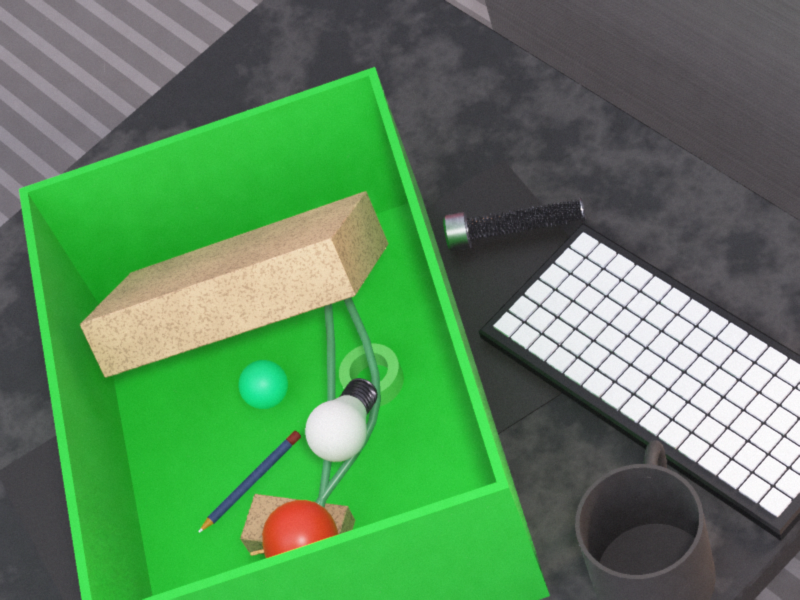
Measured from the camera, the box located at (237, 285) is 4.7ft away.
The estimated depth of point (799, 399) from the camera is 4.7ft.
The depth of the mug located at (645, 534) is 4.7ft.
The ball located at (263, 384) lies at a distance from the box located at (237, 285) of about 0.4ft.
